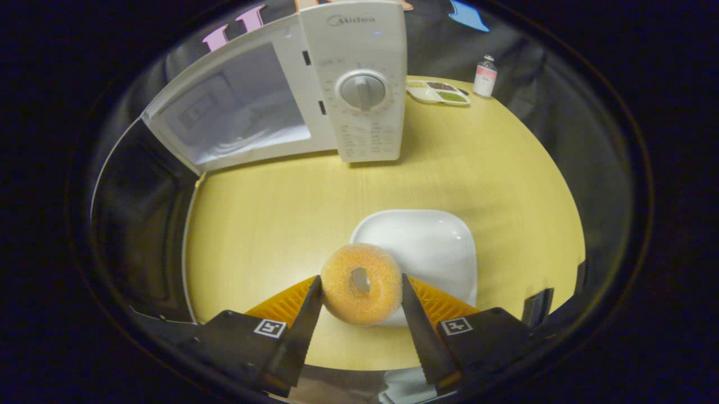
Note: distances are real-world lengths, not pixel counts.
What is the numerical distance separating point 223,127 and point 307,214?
34.8 centimetres

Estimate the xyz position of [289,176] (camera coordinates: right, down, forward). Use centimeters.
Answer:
(-11.7, -5.6, 27.4)

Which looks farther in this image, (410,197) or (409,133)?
(409,133)

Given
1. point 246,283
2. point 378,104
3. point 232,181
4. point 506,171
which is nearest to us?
point 378,104

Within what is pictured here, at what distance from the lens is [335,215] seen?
0.763ft

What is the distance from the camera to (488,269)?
17.2cm

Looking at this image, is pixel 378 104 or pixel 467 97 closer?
pixel 378 104

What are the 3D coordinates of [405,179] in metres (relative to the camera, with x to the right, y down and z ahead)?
(0.064, -0.044, 0.247)

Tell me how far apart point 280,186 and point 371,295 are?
0.230m

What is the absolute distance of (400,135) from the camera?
204mm

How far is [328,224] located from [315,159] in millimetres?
132

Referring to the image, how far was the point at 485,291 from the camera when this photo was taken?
0.159 meters

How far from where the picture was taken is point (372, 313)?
0.109m

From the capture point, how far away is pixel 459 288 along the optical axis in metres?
0.164

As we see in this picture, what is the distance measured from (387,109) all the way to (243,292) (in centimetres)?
32.6

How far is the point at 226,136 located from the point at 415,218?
0.409 meters

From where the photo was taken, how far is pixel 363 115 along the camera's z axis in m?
0.172

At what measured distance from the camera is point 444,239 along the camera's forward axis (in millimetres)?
196

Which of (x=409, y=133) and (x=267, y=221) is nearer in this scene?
(x=267, y=221)

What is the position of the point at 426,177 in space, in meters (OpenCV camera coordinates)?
(0.096, -0.047, 0.245)

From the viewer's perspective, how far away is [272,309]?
0.084 meters

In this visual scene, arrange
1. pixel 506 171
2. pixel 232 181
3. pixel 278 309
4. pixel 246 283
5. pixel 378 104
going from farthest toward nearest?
1. pixel 232 181
2. pixel 506 171
3. pixel 246 283
4. pixel 378 104
5. pixel 278 309

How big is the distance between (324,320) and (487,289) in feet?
0.670
